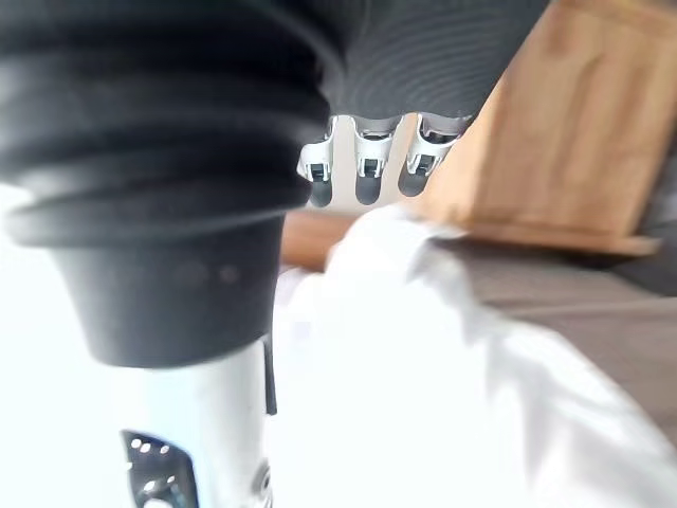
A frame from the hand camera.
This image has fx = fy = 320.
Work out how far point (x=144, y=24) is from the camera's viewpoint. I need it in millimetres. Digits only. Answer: 36
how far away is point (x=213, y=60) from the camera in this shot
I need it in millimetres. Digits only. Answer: 41
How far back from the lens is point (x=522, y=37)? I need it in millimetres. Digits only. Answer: 67
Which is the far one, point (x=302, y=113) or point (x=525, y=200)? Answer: point (x=525, y=200)
